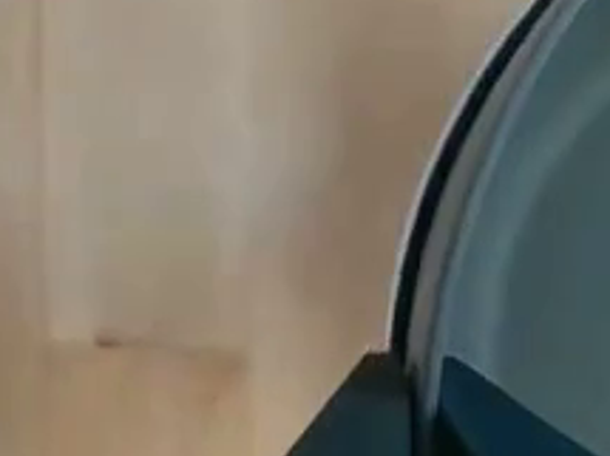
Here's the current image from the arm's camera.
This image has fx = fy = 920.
the camera and the spot at pixel (x=356, y=148) less than 78 mm apart?
(a) Yes
(b) No
Answer:
b
Find the distance between the spot at pixel (x=600, y=244) and the spot at pixel (x=66, y=117).
(a) 111 mm
(b) 58 mm
(c) 397 mm
(d) 210 mm
Answer:
a
How far back from the lens is the spot at pixel (x=600, y=244)?
(a) 136 mm
(b) 66 mm
(c) 283 mm
Answer:
a
If I'm looking through this camera, how far away is the spot at pixel (x=61, y=211)?
(a) 1752 mm
(b) 403 mm
(c) 840 mm
(d) 193 mm
Answer:
d
From this vantage point, how far off is the spot at pixel (x=228, y=7)?
(a) 117 mm
(b) 188 mm
(c) 484 mm
(d) 301 mm
Answer:
b
Camera distance of the spot at pixel (x=409, y=12)?
(a) 706 mm
(b) 362 mm
(c) 186 mm
(d) 1377 mm
Answer:
c
How far away does the spot at pixel (x=185, y=86) sit from the point where this was shot?
(a) 383 mm
(b) 190 mm
(c) 94 mm
Answer:
b
